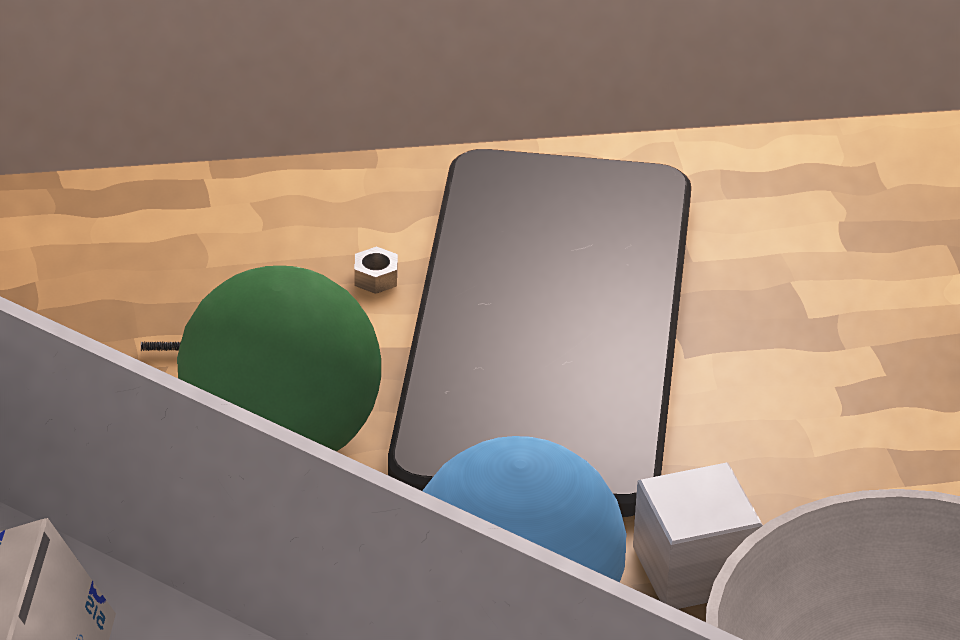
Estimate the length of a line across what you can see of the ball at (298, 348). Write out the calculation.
Physical span ≈ 5.4 cm
Edges: (200, 303), (379, 386)
Span in pixels = √((379 - 200)² + (386 - 303)²) = 197 px
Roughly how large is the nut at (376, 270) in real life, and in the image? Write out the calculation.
Physical span ≈ 1.2 cm
Edges: (355, 270), (396, 270)
Span in pixels = 396 - 355 = 41 px
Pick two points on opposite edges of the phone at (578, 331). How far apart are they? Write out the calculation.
Physical span ≈ 7.6 cm
Edges: (419, 311), (674, 344)
Span in pixels = √((674 - 419)² + (344 - 311)²) = 257 px
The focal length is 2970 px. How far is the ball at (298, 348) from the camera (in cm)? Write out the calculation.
Depth = focal length · physical span / span in pixels = 2970 · 5.4 / 197 = 81.4 cm
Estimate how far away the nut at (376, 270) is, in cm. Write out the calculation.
Depth = focal length · physical span / span in pixels = 2970 · 1.2 / 41 = 86.9 cm
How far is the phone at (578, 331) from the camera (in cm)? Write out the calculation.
Depth = focal length · physical span / span in pixels = 2970 · 7.6 / 257 = 87.8 cm
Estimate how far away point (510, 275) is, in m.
0.892
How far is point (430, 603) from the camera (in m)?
0.735
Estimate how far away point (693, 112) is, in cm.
131.3
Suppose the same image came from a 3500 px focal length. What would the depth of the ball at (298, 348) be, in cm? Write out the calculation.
Depth = focal length · physical span / span in pixels = 3500 · 5.4 / 197 = 95.9 cm
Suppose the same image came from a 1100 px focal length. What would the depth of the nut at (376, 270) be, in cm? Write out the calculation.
Depth = focal length · physical span / span in pixels = 1100 · 1.2 / 41 = 32.2 cm
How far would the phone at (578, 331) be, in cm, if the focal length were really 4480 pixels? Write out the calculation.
Depth = focal length · physical span / span in pixels = 4480 · 7.6 / 257 = 132.5 cm
